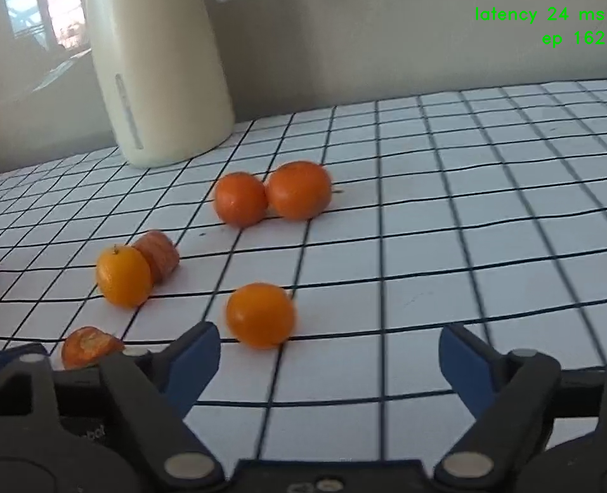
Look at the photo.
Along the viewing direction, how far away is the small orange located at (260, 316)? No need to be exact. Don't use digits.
two hundred thirteen millimetres
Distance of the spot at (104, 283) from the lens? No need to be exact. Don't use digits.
two hundred fifty-nine millimetres
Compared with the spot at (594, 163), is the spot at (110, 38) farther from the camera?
yes
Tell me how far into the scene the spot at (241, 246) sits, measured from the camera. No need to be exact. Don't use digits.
three hundred eleven millimetres
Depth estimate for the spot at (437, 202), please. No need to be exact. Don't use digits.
three hundred four millimetres
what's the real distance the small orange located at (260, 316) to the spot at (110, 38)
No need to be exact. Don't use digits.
three hundred fifty-one millimetres
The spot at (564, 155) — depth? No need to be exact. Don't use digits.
three hundred twenty-three millimetres
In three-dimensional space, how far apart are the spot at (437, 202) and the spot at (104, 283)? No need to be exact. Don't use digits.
two hundred fifteen millimetres
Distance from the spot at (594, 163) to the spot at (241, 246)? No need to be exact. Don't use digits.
two hundred sixty-four millimetres
